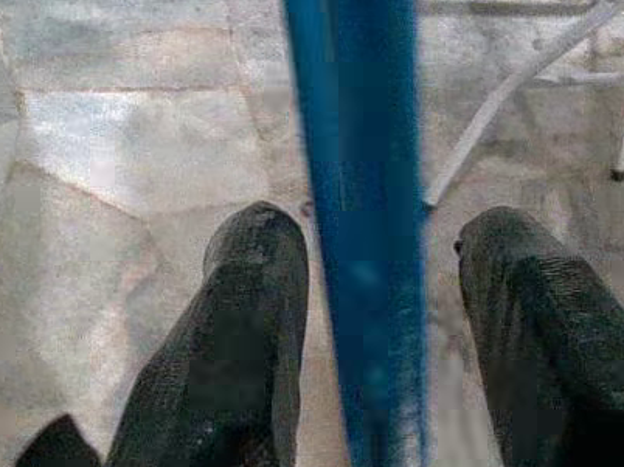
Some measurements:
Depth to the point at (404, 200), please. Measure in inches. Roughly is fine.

From the lens, the point at (404, 200) is about 3 in away.

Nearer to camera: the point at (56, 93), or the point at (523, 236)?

The point at (56, 93) and the point at (523, 236) differ in depth, and the closer of them is the point at (523, 236).

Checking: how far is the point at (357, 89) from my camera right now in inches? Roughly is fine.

The distance from the camera to the point at (357, 89) is 3 in.

